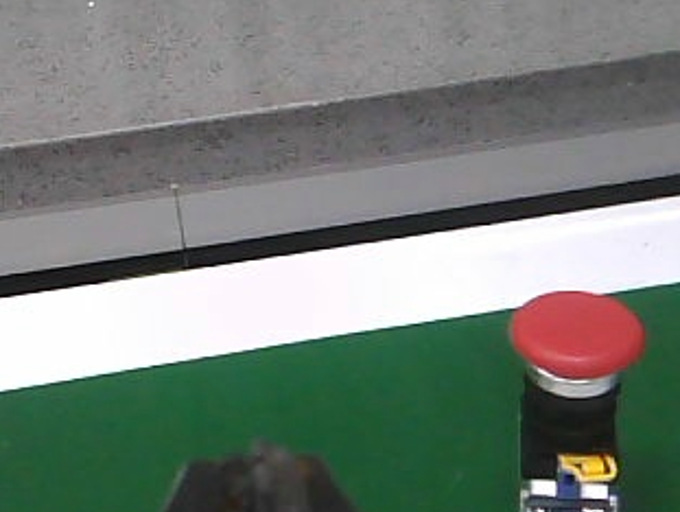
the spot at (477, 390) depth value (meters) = 0.418
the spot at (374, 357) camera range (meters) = 0.437
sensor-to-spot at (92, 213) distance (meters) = 0.586
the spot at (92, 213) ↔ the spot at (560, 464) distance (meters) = 0.327
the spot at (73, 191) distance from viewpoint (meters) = 0.572
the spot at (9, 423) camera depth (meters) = 0.413
